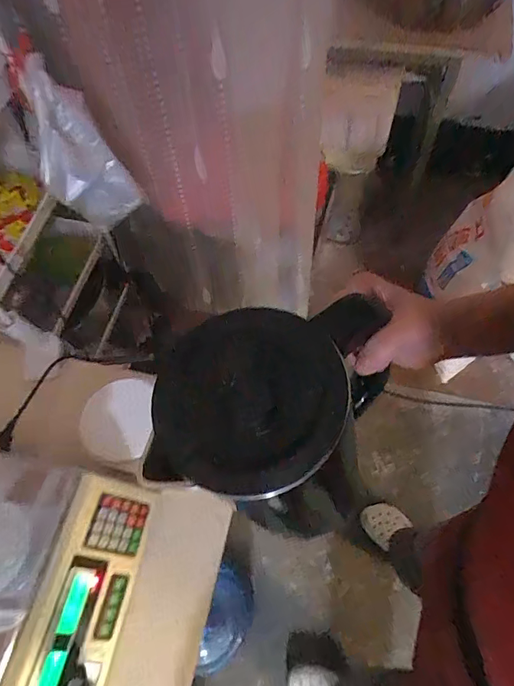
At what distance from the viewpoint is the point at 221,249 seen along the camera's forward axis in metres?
1.364

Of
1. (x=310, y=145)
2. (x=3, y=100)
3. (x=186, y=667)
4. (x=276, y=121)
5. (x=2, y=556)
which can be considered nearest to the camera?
(x=2, y=556)

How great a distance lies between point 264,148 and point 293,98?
13.6 centimetres

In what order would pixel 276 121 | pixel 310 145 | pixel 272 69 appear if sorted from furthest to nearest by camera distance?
pixel 310 145 → pixel 276 121 → pixel 272 69

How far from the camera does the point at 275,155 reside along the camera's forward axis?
119.8cm

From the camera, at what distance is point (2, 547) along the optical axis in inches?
18.50

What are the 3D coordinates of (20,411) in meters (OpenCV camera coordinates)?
(-0.344, 0.100, 0.640)

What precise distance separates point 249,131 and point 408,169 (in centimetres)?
83.4

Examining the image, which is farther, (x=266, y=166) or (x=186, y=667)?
(x=266, y=166)

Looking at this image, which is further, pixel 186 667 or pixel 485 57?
pixel 485 57

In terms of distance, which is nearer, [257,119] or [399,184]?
[257,119]

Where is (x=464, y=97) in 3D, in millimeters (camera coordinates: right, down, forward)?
(619, -730, 1312)

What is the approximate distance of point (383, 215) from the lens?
5.759 ft

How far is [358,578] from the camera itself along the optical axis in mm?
1241

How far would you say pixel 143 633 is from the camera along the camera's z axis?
0.524m

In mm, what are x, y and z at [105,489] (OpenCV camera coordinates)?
(-187, 180, 542)

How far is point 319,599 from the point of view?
1216 mm

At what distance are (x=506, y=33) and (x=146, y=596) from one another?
1508 mm

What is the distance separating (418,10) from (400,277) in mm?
1188

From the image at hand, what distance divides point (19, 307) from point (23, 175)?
31.1cm

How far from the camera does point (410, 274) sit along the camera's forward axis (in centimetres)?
211.2

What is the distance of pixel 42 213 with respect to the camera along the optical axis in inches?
36.29

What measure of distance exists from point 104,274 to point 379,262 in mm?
1279
